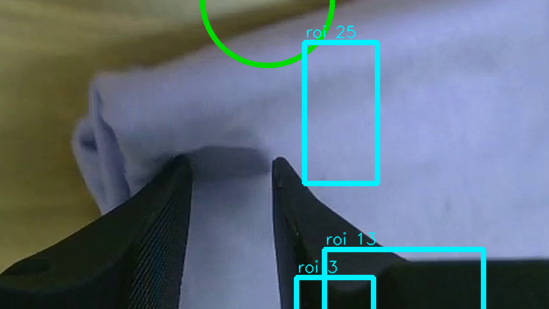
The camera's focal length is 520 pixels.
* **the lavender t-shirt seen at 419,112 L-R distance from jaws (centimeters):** right: 6
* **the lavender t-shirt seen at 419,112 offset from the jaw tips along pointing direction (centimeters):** 3
